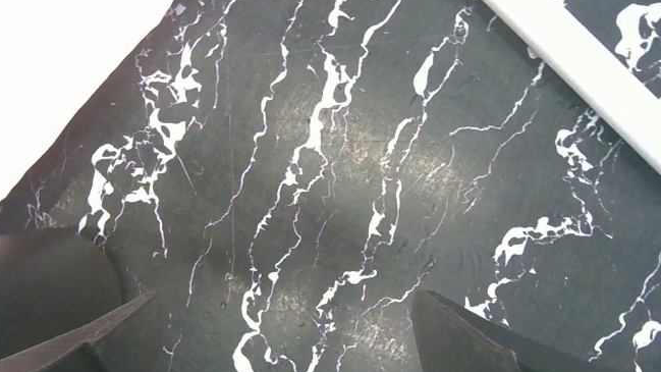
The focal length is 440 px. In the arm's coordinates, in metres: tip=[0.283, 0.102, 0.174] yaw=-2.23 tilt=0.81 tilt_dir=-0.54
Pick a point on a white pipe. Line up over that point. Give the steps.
White pipe: at (533, 13)
Where the gripper would land: (309, 251)
Gap right in the picture ≈ 0.133 m
Gap up in the picture ≈ 0.142 m
Picture right, in the arm's axes = (cos(yaw), sin(yaw)) = (cos(-2.23), sin(-2.23)) = (-0.612, -0.790)
Picture up, in the arm's axes = (-sin(yaw), cos(yaw)) = (0.790, -0.612)
Move = gap right × picture right + gap up × picture up = 0.133 × (-0.612, -0.790) + 0.142 × (0.790, -0.612) = (0.031, -0.192) m
New position = tip + move = (0.283, 0.102) + (0.031, -0.192) = (0.314, -0.090) m
Length of the move = √(0.031² + (-0.192)²) = 0.194 m
Lined up before moving (within 0.02 m)? 0.194 ≥ 0.02, so no
